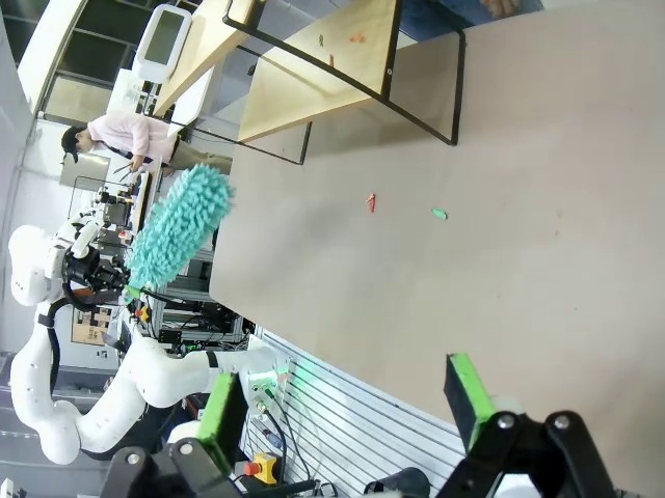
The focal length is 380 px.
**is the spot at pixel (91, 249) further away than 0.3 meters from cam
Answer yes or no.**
yes

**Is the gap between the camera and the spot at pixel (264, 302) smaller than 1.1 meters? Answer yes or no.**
yes

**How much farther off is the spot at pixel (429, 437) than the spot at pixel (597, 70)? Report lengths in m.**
roughly 0.285 meters

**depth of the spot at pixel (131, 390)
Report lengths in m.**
roughly 0.803 meters

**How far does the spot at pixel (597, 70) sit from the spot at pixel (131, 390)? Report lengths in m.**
roughly 1.113 meters

